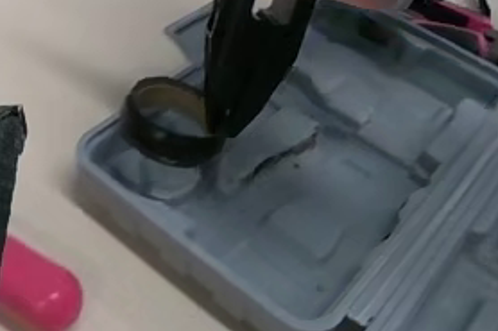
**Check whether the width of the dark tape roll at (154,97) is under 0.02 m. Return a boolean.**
False

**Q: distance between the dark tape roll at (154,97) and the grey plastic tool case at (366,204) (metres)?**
0.096

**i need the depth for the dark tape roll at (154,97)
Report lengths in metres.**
0.278

